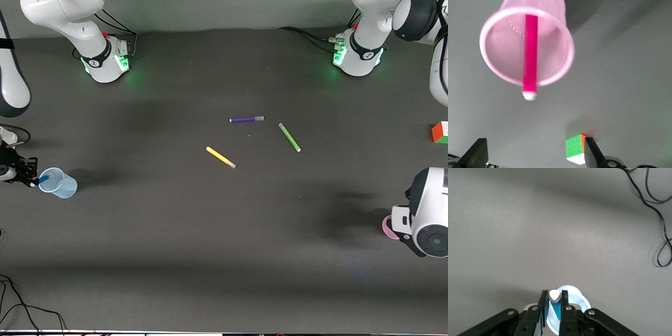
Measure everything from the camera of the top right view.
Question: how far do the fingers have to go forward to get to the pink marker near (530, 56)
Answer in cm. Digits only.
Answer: 1.0

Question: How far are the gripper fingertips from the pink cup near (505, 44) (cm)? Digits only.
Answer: 12.3

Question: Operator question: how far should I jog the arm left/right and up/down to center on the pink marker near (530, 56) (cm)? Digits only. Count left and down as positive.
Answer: 0.6, -9.0

